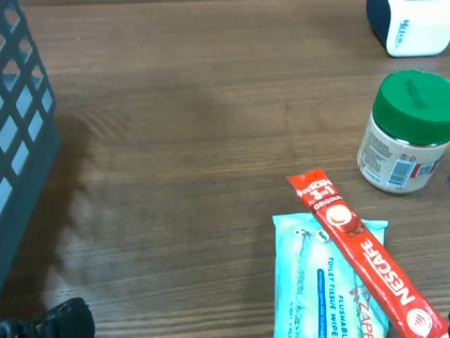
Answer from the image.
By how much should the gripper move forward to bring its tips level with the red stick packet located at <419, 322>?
The remaining forward travel before the fingers are even with the red stick packet located at <419, 322> is 76 mm.
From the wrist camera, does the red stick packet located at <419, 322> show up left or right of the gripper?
With the gripper as reference, the red stick packet located at <419, 322> sits to the right.
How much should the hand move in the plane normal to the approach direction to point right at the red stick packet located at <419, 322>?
To line the gripper up with the red stick packet located at <419, 322> in its own frame, it should move 85 mm right and 83 mm down.
